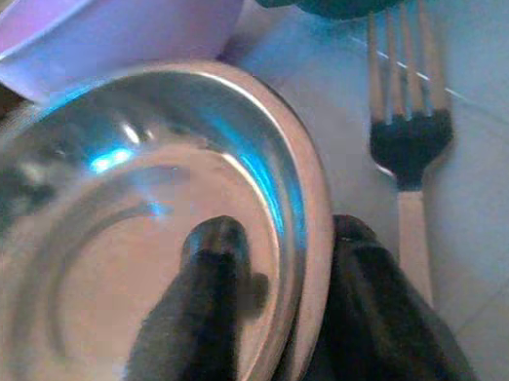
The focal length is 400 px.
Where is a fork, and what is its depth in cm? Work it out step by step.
Pixel: (411, 135)
Edges: (371, 152), (443, 151)
Apparent size = sqrt((443 - 371)**2 + (152 - 151)**2) = 72 px
Actual size ~ 2.1 cm
Depth = focal length * actual size / apparent size = 400 * 2.1 / 72 = 11.7 cm
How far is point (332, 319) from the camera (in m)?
0.073
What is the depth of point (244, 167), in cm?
13.4
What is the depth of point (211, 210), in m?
0.139
